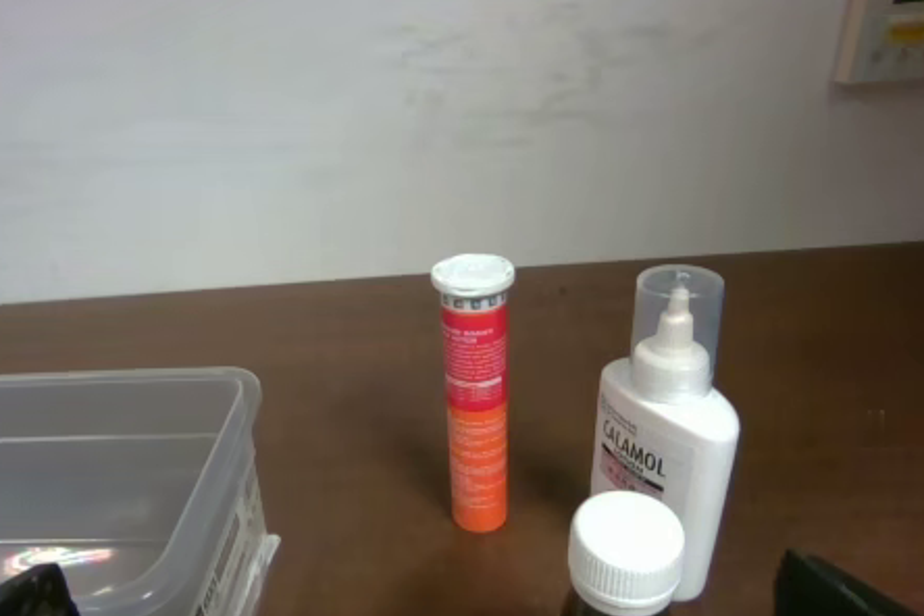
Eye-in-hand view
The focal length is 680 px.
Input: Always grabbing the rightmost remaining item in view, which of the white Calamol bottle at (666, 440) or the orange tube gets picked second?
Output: The orange tube.
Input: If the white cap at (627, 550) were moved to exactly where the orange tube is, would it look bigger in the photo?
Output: No.
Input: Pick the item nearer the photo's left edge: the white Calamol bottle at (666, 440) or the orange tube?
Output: The orange tube.
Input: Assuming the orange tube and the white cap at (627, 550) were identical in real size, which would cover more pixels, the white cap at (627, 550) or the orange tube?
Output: The white cap.
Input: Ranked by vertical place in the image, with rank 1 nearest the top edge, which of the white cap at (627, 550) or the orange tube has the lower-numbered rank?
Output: The orange tube.
